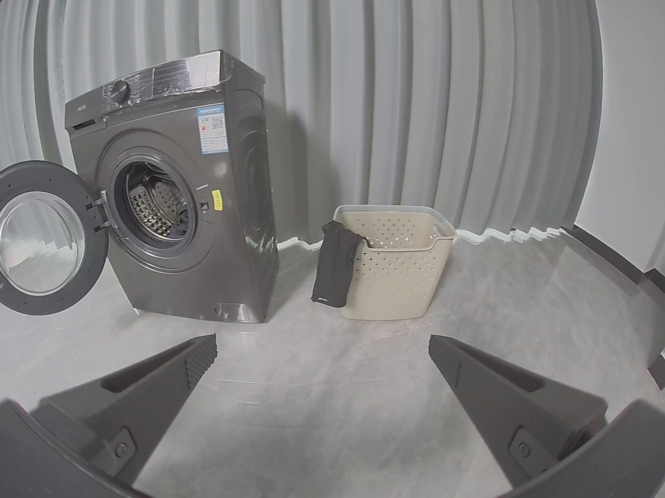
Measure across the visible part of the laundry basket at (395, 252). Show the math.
Physical size ≈ 42.2 cm
Endpoints: (395, 206), (395, 319)
Size in pixels = 319 − 206 = 113 px
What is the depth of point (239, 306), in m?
0.73
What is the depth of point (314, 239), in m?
1.28
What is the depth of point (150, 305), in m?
0.76
